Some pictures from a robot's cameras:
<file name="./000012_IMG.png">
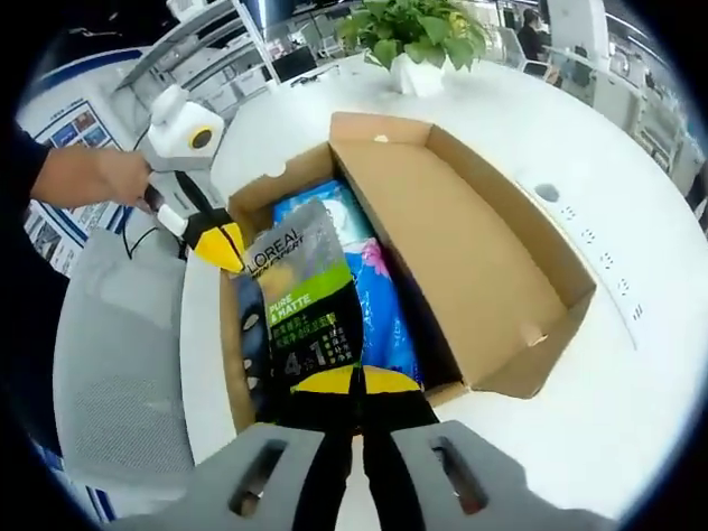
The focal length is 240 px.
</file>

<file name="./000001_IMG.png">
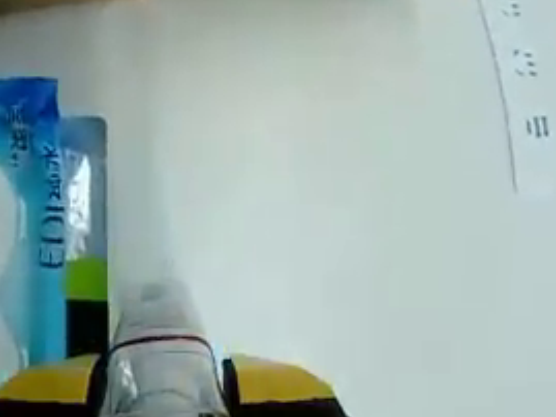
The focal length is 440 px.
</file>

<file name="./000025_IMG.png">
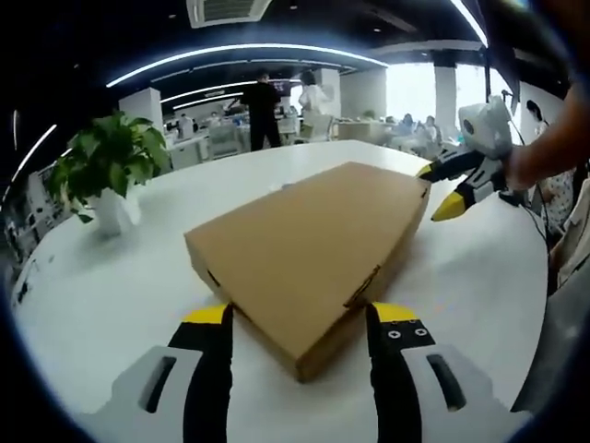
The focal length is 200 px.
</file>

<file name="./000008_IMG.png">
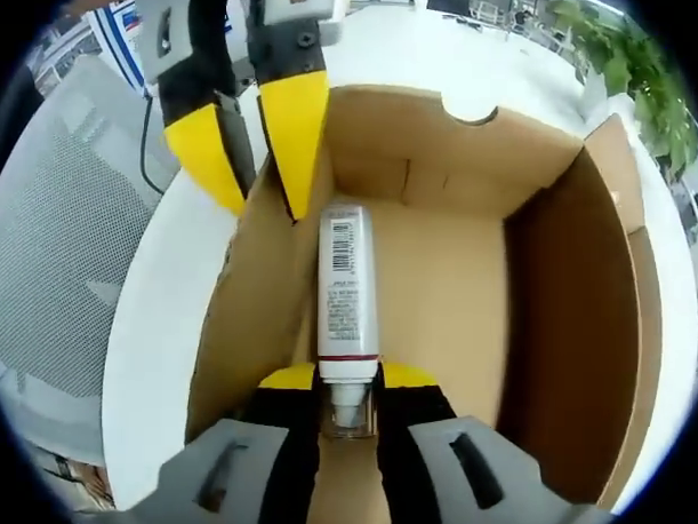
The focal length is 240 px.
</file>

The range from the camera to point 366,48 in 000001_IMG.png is 217 millimetres.
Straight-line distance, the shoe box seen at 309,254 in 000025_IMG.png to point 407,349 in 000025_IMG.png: 89 millimetres.
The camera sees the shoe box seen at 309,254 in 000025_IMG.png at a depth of 133 millimetres.
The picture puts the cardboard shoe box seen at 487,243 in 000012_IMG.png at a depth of 186 millimetres.
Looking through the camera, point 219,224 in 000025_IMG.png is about 166 millimetres away.
